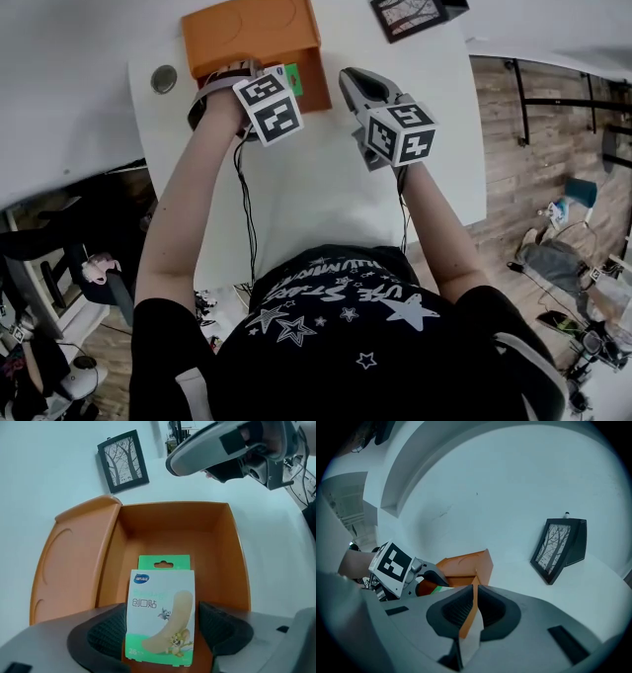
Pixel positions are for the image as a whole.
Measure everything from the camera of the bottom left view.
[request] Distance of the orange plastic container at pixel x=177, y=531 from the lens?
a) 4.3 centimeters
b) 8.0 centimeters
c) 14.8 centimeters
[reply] c) 14.8 centimeters
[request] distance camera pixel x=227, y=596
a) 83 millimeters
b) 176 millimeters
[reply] a) 83 millimeters
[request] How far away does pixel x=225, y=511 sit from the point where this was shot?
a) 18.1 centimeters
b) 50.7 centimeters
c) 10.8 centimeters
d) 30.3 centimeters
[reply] c) 10.8 centimeters
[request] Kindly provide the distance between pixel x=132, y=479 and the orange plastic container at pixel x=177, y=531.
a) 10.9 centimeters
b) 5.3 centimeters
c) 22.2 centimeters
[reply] c) 22.2 centimeters
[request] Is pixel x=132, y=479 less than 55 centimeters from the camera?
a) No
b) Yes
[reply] b) Yes
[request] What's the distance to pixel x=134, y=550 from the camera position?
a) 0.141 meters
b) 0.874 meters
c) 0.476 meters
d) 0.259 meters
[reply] a) 0.141 meters
